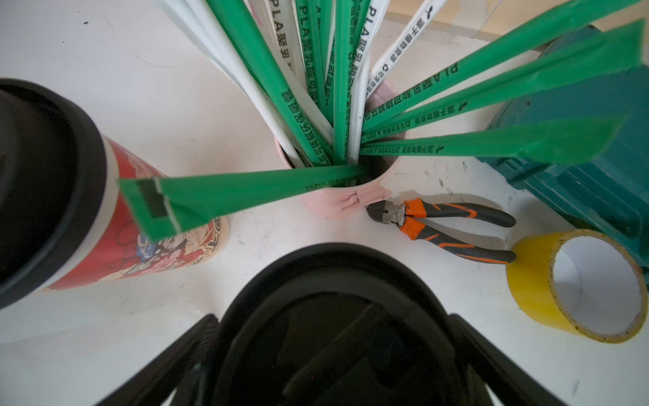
To slide the yellow tape roll toward the black lid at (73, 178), which way do I push it, left or right, from the camera's view?
Options: right | left
left
Applying a synthetic depth-of-field filter focused right near the lens, which would lose more detail, the black lid or the yellow tape roll?
Options: the black lid | the yellow tape roll
the yellow tape roll
Suppose a haze effect is added that grows stronger toward the bottom of the picture; which of the black lid or the yellow tape roll looks hazier?
Options: the black lid | the yellow tape roll
the yellow tape roll
If a detector's box for the yellow tape roll landed squarely on the black lid, is the box displaced to the right or left of where it belongs?
Options: left | right
left
